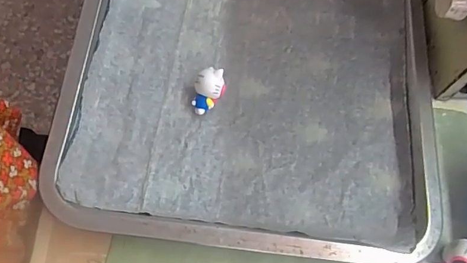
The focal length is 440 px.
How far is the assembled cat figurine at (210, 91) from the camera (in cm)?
32.0
